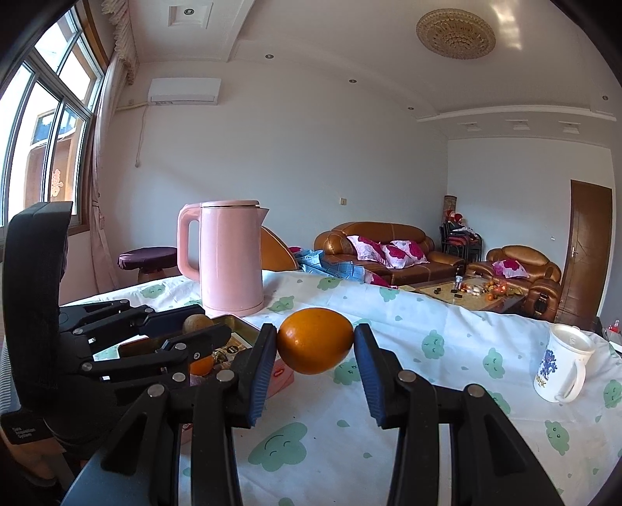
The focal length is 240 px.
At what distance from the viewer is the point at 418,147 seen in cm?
347.5

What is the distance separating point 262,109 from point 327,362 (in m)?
2.898

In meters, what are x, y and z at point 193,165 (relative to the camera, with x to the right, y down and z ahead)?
(-1.254, -1.067, 2.091)

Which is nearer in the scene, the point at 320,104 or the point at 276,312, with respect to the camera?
the point at 276,312

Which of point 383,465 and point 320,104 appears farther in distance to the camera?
point 320,104

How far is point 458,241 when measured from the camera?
3401mm

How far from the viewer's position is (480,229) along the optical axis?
11.504 feet

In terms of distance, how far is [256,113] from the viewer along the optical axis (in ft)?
7.334

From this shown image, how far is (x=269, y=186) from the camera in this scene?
100.06 inches

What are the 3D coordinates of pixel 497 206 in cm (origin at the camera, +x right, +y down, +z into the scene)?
(319.5, -106.4, 315.7)

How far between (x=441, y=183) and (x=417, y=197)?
0.866 metres

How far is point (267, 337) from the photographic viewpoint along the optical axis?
106 millimetres

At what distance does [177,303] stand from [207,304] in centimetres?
9.0

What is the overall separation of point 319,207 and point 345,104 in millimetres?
1544

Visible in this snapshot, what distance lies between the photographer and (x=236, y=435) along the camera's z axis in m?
0.186

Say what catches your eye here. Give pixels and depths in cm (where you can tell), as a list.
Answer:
- box (282,374): 26.2 cm
- white mug (562,368)

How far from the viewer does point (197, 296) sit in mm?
522

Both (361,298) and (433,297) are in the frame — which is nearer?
(361,298)
